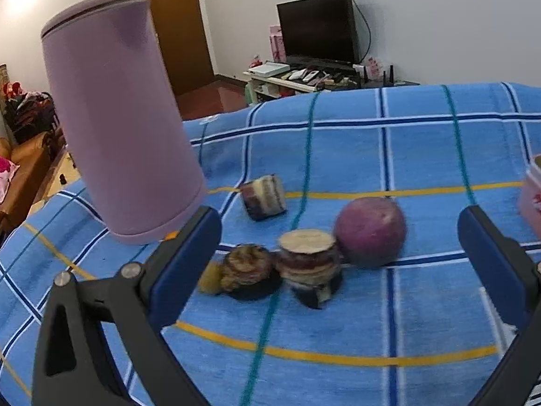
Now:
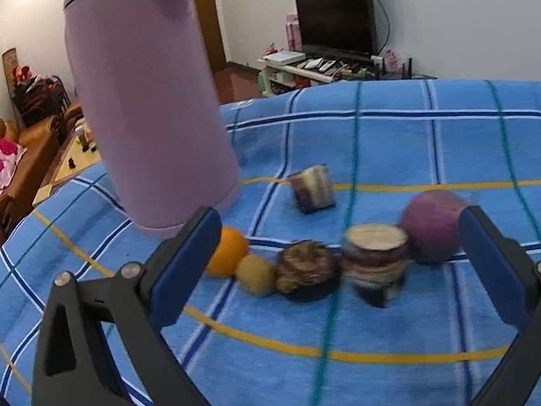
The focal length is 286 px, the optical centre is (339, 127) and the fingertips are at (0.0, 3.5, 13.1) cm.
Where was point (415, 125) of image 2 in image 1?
[366, 134]
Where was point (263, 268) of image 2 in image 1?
[212, 269]
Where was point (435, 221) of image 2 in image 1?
[363, 227]
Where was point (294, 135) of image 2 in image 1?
[252, 147]
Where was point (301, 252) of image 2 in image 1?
[241, 254]
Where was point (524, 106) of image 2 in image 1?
[481, 108]
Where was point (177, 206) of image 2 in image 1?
[147, 216]
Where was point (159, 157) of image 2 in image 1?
[127, 171]
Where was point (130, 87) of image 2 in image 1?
[100, 109]
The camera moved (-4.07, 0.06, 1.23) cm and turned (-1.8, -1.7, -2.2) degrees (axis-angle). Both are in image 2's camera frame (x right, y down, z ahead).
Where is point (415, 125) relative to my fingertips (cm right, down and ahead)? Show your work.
In image 1: (366, 134)
Lens distortion: small
Without the rotation = (366, 134) rotated by (1.8, 1.7, 2.2) degrees = (374, 126)
Parallax in x = 374 - 415 = -41 px
Pixels from centre = 374 - 339 = 35 px
Depth = (focal length * move right - pixels from centre * move ahead) / parallax = (286 * (-4.07) - 35 * 1.23) / (-41) = (-1164.02 - 43.05) / (-41) = -1207.07 / (-41) = 29.4 cm
Right of the camera ~ 8.0 cm
Down from the camera ~ -0.2 cm
Offset = (right, down, depth) - fingertips = (8.0, -0.2, 29.4) - (0.0, 3.5, 13.1) = (8.0, -3.7, 16.3) cm
Is that point where the fingertips would close? no
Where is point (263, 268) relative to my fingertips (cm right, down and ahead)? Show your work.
In image 1: (212, 269)
Lens distortion: too large to triangulate
Depth ~ 16.5 cm
Right of the camera ~ -4.9 cm
Down from the camera ~ 9.1 cm
Offset = (right, down, depth) - fingertips = (-4.9, 9.1, 16.5) - (0.0, 3.5, 13.1) = (-4.9, 5.6, 3.4) cm
Is that point where the fingertips would close? no
